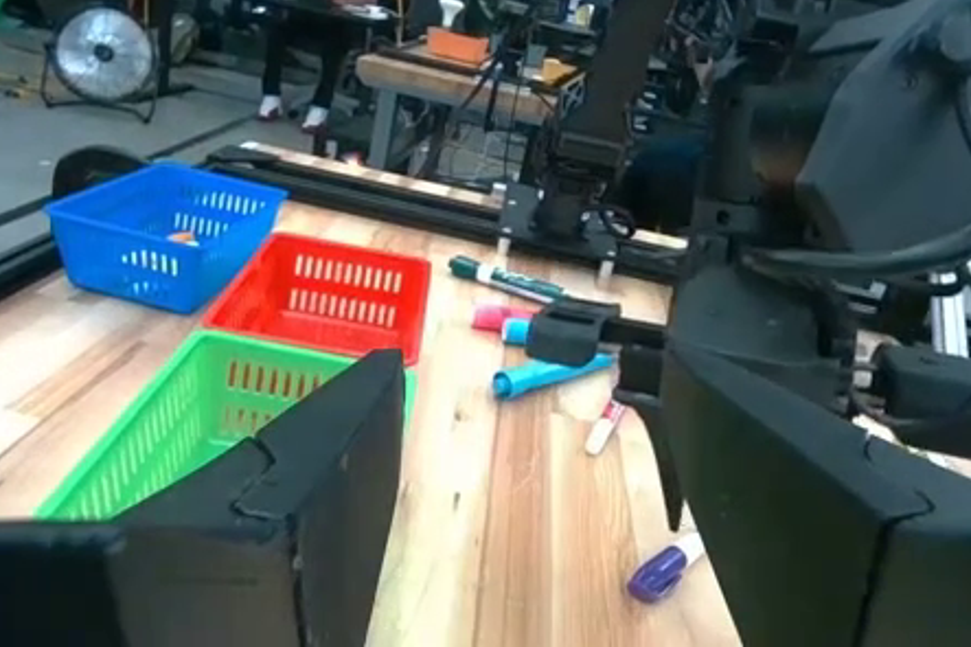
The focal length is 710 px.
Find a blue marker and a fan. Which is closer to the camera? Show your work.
Blue marker: pixel (522, 380), depth ≈ 46.7 cm
Fan: pixel (104, 58), depth ≈ 356.6 cm
Comparison: 46.7 < 356.6
Answer: blue marker
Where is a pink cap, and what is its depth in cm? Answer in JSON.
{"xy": [494, 314], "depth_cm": 56.3}
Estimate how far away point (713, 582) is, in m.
0.346
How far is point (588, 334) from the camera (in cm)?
31.2
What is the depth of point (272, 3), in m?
3.489
